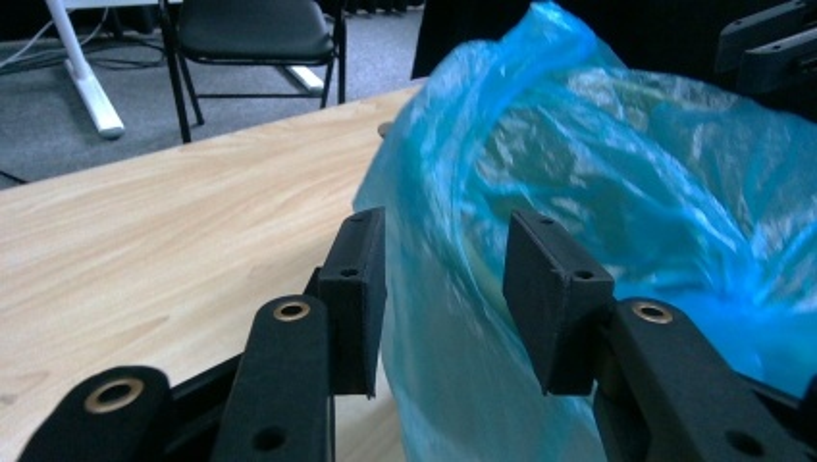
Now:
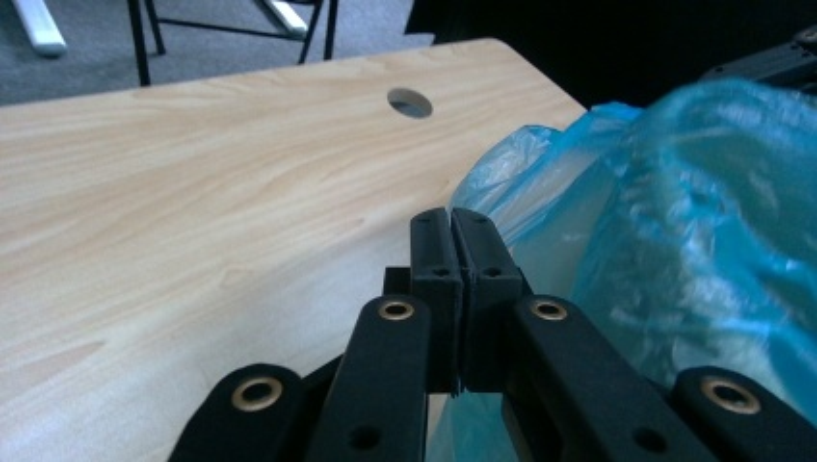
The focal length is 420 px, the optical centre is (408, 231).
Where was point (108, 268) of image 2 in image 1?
[168, 269]
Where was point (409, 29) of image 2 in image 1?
[414, 75]
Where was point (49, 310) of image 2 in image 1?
[130, 298]
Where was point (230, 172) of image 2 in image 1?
[253, 197]
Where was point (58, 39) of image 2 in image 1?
[118, 123]
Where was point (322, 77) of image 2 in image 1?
[323, 121]
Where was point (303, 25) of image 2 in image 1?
[320, 84]
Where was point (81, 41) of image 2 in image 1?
[136, 122]
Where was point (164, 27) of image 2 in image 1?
[202, 102]
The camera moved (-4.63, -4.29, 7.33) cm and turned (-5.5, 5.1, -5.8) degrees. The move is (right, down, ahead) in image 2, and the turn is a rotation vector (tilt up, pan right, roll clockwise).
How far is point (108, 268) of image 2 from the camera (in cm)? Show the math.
In image 1: (168, 269)
Lens distortion: small
With the camera's turn undone = (168, 269) rotated by (5.5, -5.1, 5.8) degrees = (115, 202)
Parallax in y = 202 - 268 = -66 px
Pixels from centre = 202 - 231 = -29 px
Depth = (focal length * move down - pixels from centre * move ahead) / parallax = (420 * (-4.29) - (-29) * 7.33) / (-66) = (-1801.8 - (-212.57)) / (-66) = -1589.23 / (-66) = 24.1 cm
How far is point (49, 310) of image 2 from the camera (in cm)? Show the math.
In image 1: (130, 298)
Lens distortion: small
With the camera's turn undone = (130, 298) rotated by (5.5, -5.1, 5.8) degrees = (72, 228)
Parallax in y = 228 - 310 = -82 px
Pixels from centre = 228 - 231 = -3 px
Depth = (focal length * move down - pixels from centre * move ahead) / parallax = (420 * (-4.29) - (-3) * 7.33) / (-82) = (-1801.8 - (-21.99)) / (-82) = -1779.81 / (-82) = 21.7 cm
